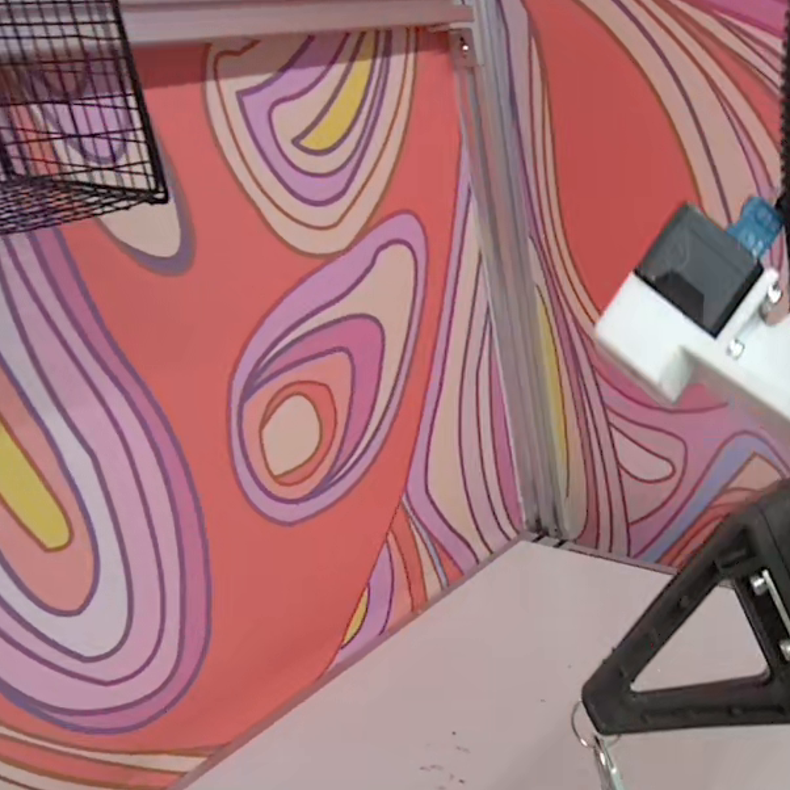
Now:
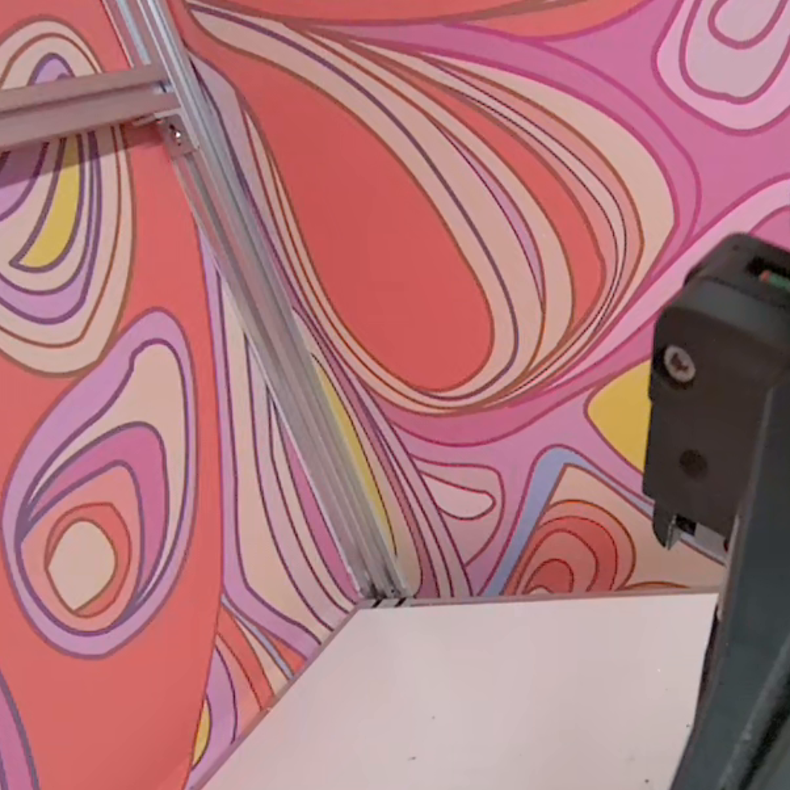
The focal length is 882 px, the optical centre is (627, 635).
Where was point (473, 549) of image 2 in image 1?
[641, 510]
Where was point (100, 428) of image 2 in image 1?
[334, 313]
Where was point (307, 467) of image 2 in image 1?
[506, 393]
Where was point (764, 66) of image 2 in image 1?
out of view
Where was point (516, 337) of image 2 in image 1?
hidden
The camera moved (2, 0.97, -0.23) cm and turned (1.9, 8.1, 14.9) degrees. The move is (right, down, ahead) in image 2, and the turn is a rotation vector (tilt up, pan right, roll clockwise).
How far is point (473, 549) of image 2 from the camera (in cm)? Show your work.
Match in image 1: (641, 510)
Lens distortion: small, but non-square pixels can throw off triangulation
Estimated depth ≈ 91.8 cm
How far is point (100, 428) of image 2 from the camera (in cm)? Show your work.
Match in image 1: (334, 313)
Lens distortion: small, but non-square pixels can throw off triangulation
Estimated depth ≈ 69.2 cm
